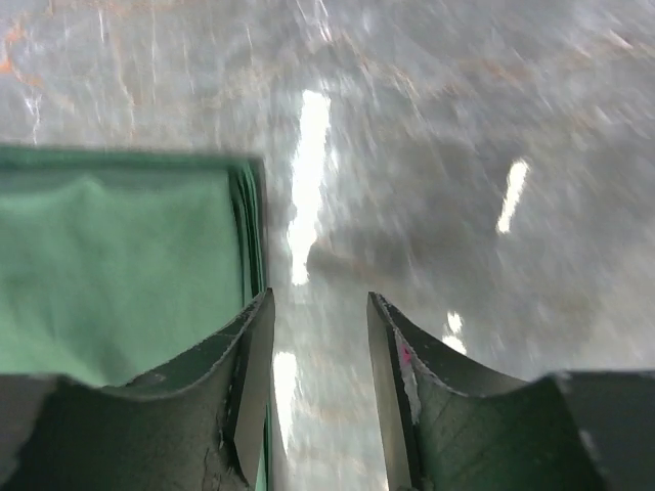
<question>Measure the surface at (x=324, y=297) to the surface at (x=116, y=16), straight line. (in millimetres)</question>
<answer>140 millimetres.</answer>
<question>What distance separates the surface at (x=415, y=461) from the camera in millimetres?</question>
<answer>73 millimetres.</answer>
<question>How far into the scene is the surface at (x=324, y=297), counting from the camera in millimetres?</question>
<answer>170 millimetres.</answer>
